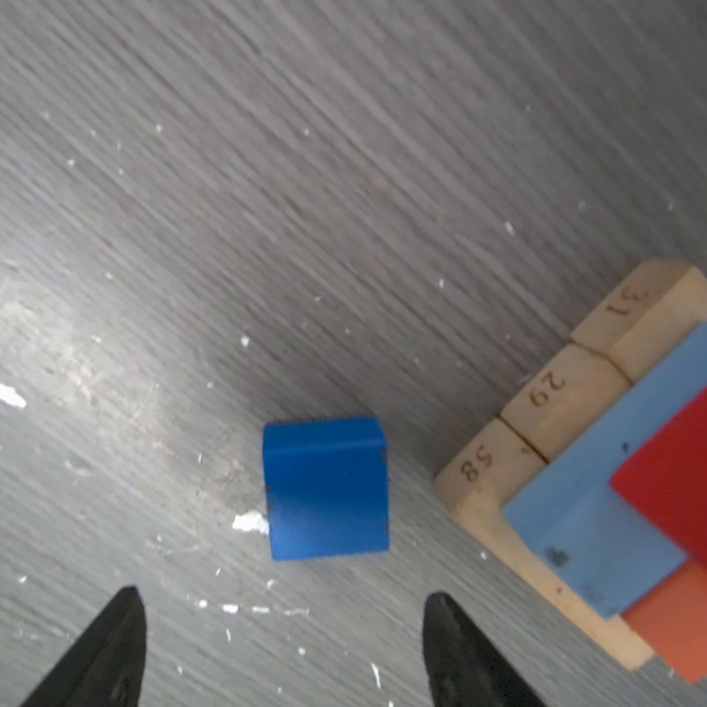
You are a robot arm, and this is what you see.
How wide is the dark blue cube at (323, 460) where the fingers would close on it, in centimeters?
Something like 2.8 centimeters.

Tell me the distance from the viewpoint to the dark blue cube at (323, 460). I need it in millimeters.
105 millimeters.

